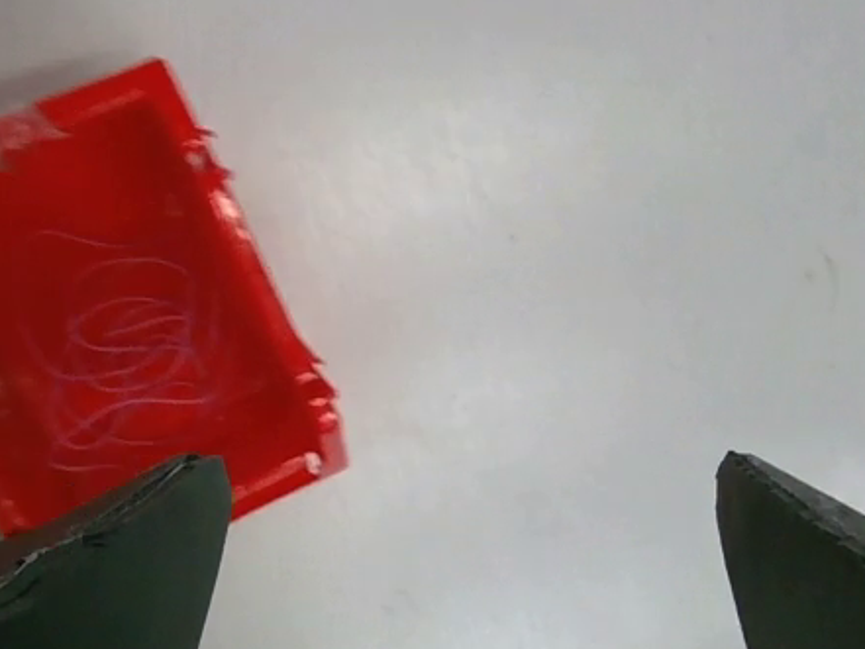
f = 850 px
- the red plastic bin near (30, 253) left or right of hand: left
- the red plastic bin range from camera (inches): 13
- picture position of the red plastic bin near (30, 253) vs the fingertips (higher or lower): higher
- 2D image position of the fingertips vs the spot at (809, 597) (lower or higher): higher
